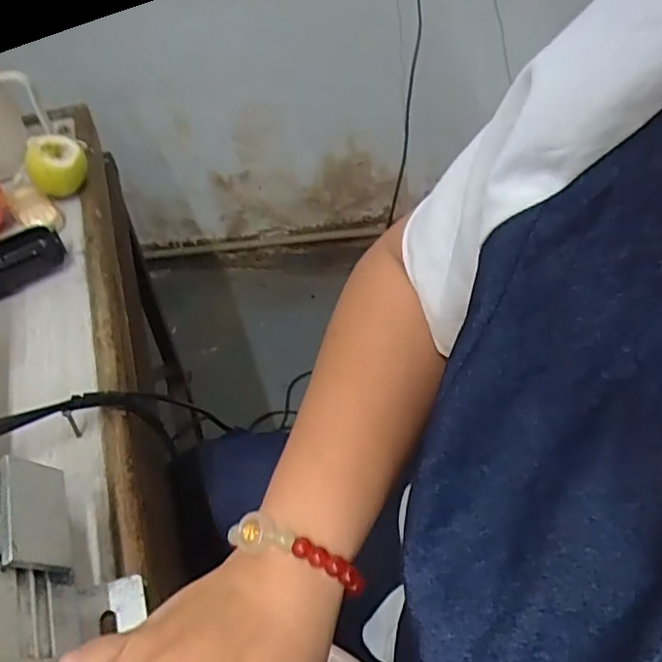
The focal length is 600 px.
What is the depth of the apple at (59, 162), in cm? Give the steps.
Edges: (55, 134), (55, 198)
Actual span ≈ 6.5 cm
Span in the image = 198 - 134 = 64 px
Depth = focal length × actual span / span in the image = 600 × 6.5 / 64 = 60.9 cm
